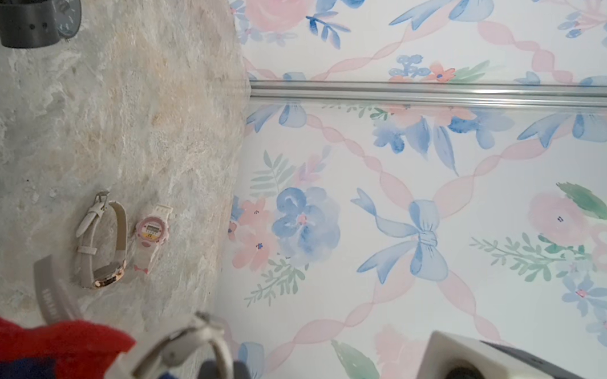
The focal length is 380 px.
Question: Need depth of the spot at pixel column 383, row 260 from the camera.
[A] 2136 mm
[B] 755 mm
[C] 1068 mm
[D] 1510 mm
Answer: B

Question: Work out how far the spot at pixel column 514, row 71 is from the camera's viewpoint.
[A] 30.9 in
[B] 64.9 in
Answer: A

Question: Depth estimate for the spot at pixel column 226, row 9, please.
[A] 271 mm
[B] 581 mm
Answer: B

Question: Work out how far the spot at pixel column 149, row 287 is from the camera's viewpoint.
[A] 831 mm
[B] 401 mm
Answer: B

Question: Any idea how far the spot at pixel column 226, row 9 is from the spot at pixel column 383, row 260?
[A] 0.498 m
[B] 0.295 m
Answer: A

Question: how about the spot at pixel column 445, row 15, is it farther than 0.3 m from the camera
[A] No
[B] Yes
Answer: B

